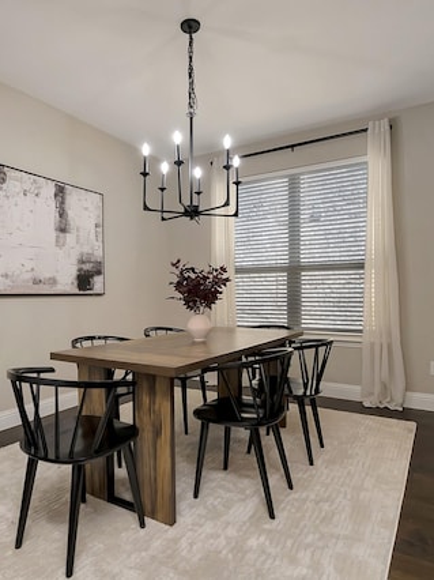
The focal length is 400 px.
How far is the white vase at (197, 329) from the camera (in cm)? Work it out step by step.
Endpoints: (199, 313), (199, 341)
Actual size: about 18.0 cm
Size in the image = 341 - 313 = 28 px
Depth = focal length * actual size / size in the image = 400 * 18.0 / 28 = 257.1 cm
